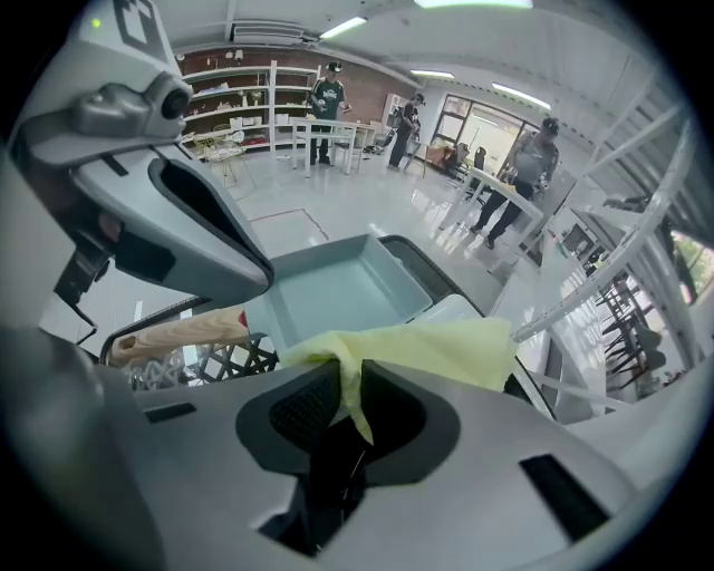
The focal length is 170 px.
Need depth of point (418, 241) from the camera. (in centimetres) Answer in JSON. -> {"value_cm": 157.5}
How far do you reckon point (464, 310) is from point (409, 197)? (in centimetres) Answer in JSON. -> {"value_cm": 252.0}
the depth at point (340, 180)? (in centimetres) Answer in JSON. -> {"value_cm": 224.9}
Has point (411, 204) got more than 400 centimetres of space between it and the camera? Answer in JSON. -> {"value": false}
